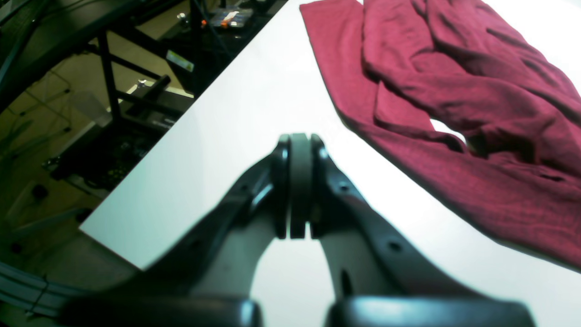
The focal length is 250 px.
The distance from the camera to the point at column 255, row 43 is 460 mm.
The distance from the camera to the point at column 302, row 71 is 384 mm.
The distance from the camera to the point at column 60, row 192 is 1287 mm.
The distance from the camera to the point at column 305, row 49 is 418 mm.
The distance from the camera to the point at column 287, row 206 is 99 mm.
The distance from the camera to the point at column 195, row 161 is 316 mm.
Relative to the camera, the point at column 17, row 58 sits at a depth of 411 mm.
